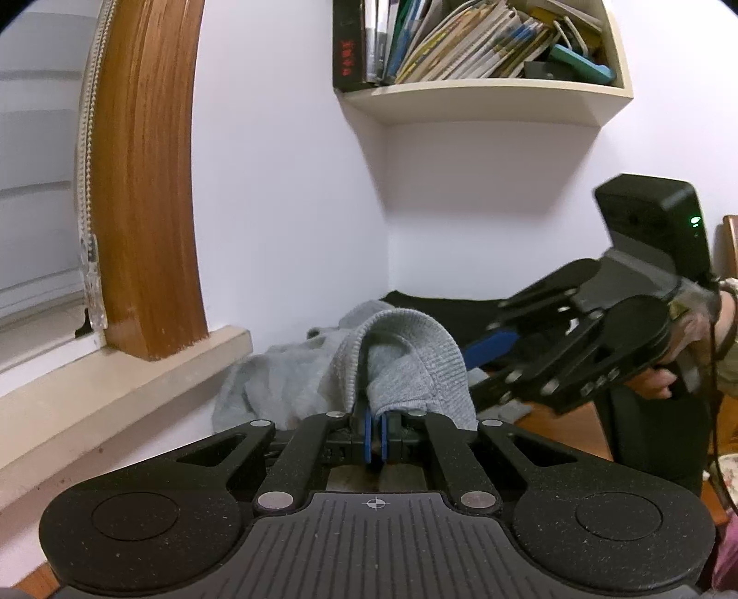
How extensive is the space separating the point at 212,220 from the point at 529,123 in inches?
26.75

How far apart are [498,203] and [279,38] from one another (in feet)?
1.828

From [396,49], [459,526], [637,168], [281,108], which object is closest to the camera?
[459,526]

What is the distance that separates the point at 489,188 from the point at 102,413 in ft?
2.538

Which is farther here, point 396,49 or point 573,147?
point 573,147

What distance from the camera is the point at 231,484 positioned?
0.062 metres

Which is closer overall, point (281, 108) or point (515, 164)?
point (281, 108)

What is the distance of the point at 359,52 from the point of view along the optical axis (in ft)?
1.543

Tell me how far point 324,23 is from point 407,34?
152 millimetres

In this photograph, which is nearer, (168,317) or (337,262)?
(168,317)

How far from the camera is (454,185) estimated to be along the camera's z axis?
72.8 centimetres

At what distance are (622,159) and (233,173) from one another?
0.789 metres

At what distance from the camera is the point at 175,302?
0.275m

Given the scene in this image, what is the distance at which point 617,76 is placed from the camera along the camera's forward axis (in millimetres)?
379

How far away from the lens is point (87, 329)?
0.879 feet

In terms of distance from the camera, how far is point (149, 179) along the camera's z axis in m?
0.231

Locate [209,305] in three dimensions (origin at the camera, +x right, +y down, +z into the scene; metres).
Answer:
(-0.179, -0.007, 0.335)

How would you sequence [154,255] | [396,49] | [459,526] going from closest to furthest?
[459,526]
[154,255]
[396,49]

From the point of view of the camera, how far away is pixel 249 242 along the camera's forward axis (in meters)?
0.391

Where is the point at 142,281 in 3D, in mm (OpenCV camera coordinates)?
(-202, -26, 245)

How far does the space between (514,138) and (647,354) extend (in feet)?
2.266

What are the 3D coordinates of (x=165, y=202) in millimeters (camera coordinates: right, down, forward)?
(-188, -96, 251)

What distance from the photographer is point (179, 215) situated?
0.268 meters
